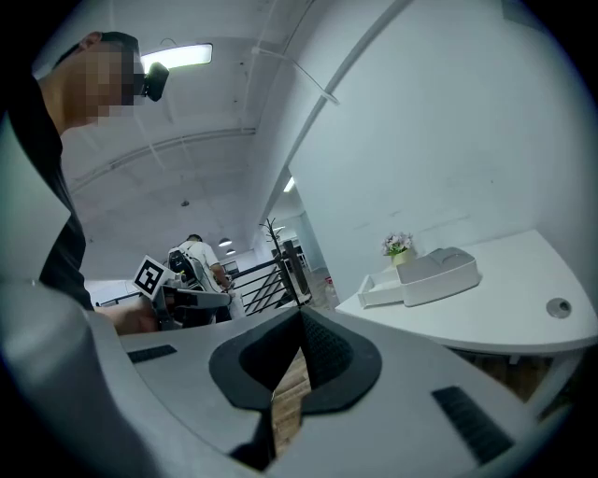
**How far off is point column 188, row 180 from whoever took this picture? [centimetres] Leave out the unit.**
284

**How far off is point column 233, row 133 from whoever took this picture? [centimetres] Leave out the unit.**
209

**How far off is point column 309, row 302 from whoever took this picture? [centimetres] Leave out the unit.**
266

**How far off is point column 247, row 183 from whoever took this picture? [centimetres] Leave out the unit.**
389

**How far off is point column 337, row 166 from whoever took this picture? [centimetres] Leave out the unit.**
110

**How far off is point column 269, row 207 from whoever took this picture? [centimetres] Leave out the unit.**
314

